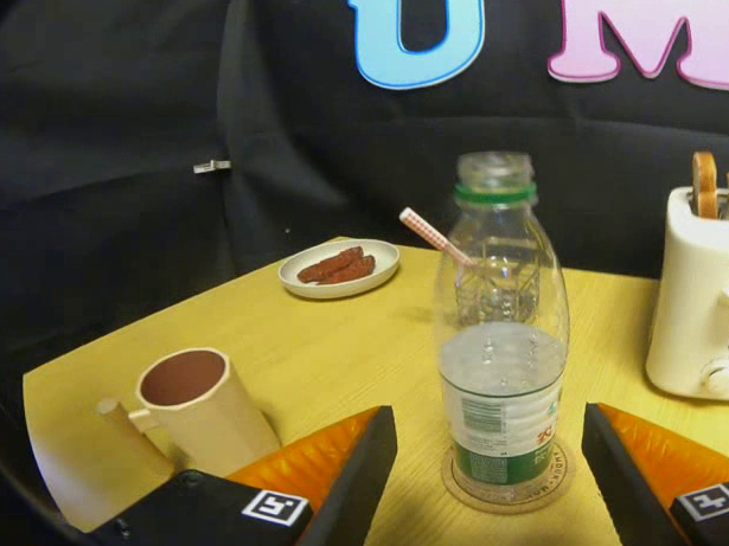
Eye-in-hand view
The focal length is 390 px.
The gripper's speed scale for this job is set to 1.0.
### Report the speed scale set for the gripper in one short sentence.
The gripper's speed scale is 1.0.

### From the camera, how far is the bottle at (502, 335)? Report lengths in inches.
5.6 inches

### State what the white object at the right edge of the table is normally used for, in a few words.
Toasting bread.

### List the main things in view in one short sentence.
There is a clear bottle on a coaster, a beige mug, a plate of reddish-brown food, a clear glass with a straw, a white toaster, and large letters on a black cloth.

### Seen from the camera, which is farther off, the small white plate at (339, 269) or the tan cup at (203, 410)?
the small white plate

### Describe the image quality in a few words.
Slightly soft and a bit grainy.

